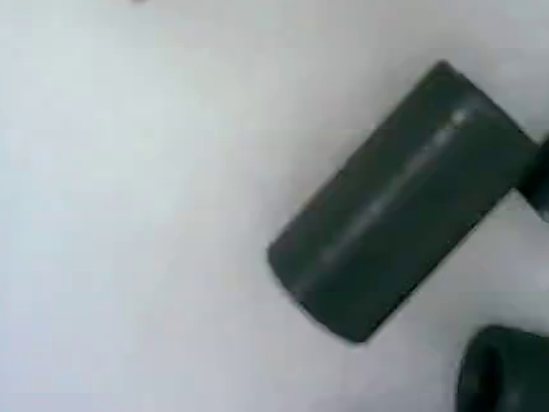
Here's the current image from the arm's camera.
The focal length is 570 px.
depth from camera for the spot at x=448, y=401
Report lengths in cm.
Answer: about 15.7 centimetres
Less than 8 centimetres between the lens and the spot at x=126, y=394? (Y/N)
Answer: N
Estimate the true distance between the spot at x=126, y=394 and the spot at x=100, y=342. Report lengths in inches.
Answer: about 0.7 inches
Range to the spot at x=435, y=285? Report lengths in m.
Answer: about 0.166 metres
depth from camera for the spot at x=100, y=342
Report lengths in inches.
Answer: about 6.8 inches
